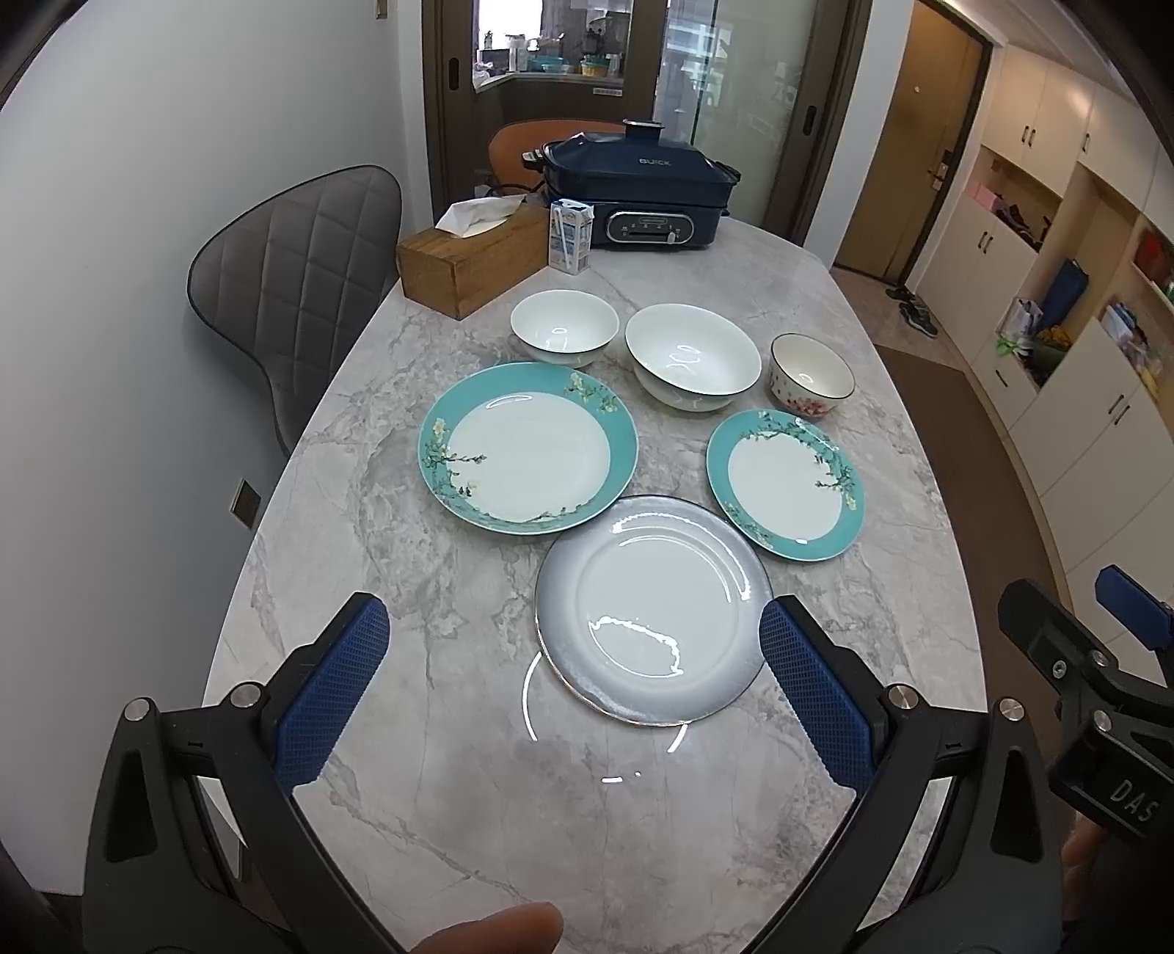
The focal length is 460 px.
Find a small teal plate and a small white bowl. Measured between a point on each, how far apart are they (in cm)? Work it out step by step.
Small teal plate: at (785, 485), depth: about 49.4 cm
Small white bowl: at (563, 329), depth: about 60.5 cm
Gap in the image plane: about 33.8 cm
Depth gap = 60.5 - 49.4 = 11.1 cm
Total distance = sqrt(gap in the image plane^2 + depth gap^2) = sqrt(33.8^2 + 11.1^2) = 35.6 cm
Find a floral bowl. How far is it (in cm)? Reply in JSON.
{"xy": [813, 375], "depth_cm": 60.2}
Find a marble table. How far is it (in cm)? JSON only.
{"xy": [411, 771], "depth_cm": 30.9}
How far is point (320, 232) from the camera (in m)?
0.707
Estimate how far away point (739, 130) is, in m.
1.291
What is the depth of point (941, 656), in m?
0.371
